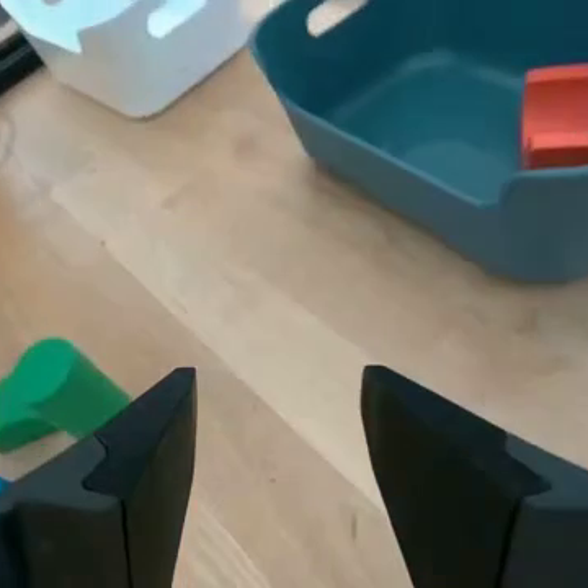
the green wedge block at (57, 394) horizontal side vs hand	Left.
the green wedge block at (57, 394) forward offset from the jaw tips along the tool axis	8.1 cm.
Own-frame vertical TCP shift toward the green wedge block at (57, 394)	Down.
